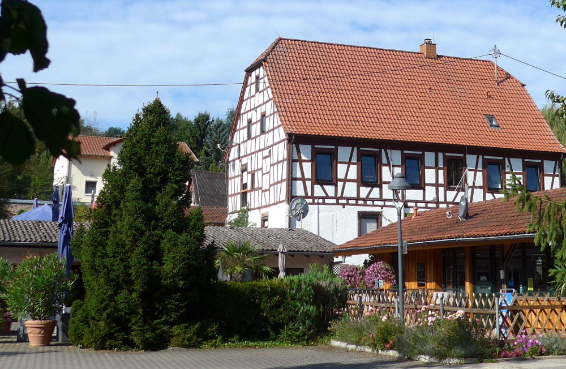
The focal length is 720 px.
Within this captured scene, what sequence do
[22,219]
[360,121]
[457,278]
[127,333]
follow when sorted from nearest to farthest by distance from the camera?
[127,333] → [457,278] → [22,219] → [360,121]

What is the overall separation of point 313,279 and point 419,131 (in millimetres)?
18530

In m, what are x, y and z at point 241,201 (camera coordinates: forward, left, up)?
(37.81, 2.18, -0.91)

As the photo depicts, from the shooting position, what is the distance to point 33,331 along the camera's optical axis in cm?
1515

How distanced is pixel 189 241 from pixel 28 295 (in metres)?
3.61

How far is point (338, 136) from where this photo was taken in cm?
3247

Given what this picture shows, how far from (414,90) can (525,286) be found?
20.5m

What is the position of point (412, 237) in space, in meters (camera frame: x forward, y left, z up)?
(21.34, -3.85, -1.57)

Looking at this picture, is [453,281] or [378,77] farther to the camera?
[378,77]

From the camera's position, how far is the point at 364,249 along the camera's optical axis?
23.3 metres

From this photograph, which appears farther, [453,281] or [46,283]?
[453,281]

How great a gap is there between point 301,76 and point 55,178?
4117cm

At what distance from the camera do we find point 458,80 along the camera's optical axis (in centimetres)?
3881

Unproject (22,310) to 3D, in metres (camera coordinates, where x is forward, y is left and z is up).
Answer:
(15.15, 5.47, -2.66)

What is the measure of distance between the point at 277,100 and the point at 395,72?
785 cm

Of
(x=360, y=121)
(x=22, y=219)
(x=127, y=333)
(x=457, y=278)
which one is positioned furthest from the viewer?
(x=360, y=121)

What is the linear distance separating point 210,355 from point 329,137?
19573 millimetres

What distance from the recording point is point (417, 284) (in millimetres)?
22328

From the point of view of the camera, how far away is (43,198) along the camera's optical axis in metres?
66.1

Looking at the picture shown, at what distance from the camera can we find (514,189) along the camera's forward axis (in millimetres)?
12109

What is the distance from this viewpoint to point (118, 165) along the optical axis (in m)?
16.0

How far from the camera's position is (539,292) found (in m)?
16.0

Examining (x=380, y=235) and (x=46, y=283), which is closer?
(x=46, y=283)
